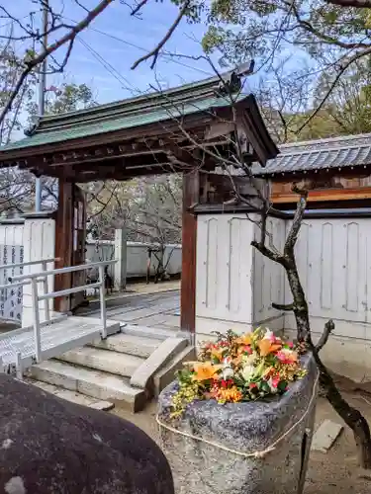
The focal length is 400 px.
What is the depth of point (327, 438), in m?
3.646
